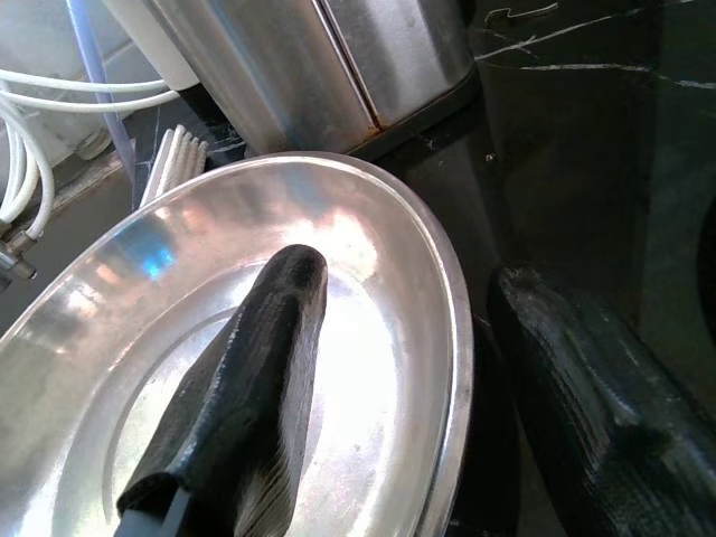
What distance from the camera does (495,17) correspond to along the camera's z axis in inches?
10.01

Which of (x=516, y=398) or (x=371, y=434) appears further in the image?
(x=371, y=434)

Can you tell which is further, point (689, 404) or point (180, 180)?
point (180, 180)

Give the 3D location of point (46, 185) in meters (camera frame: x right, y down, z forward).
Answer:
(-0.201, -0.052, 0.286)

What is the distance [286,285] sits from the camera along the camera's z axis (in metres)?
0.08

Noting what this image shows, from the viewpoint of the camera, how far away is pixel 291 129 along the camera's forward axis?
0.651ft

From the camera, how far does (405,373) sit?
0.13m

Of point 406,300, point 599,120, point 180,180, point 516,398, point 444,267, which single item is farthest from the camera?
point 180,180

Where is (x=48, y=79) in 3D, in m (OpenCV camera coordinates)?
(-0.214, -0.129, 0.306)

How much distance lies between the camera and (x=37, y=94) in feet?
0.99

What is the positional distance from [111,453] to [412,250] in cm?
13.7

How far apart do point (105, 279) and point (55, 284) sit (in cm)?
1.9

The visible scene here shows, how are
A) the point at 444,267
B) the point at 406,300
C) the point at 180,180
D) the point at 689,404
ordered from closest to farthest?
1. the point at 689,404
2. the point at 444,267
3. the point at 406,300
4. the point at 180,180

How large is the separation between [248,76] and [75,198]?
26.0 cm

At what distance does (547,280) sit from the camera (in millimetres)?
77

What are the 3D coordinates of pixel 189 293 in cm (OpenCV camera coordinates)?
(-7.5, 1.3, 19.9)

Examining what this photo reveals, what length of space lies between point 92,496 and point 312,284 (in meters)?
0.13

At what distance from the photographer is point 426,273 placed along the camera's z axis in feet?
0.39

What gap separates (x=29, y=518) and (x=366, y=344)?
136mm

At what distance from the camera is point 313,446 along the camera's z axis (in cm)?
12.9

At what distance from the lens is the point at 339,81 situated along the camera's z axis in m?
0.19

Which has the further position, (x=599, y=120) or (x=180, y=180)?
(x=180, y=180)
